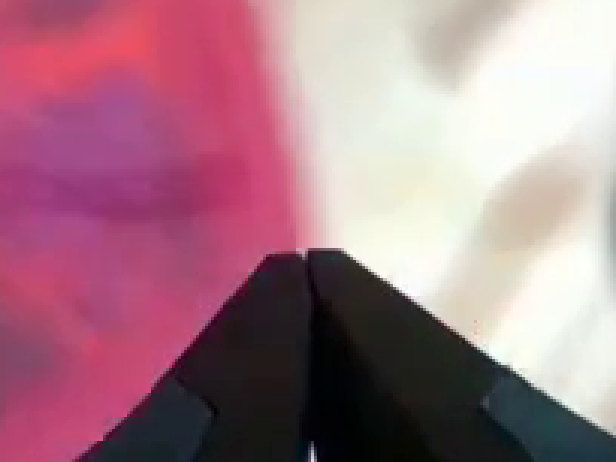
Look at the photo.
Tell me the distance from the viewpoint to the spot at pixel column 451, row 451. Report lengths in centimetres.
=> 6.6
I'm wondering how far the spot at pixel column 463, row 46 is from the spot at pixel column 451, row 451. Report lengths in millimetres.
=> 274
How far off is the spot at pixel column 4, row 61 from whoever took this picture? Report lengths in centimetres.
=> 19.7
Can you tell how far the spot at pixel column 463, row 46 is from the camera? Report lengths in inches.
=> 12.8
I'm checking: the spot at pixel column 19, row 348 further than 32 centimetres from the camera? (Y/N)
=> N
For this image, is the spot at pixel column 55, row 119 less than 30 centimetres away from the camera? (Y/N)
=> Y
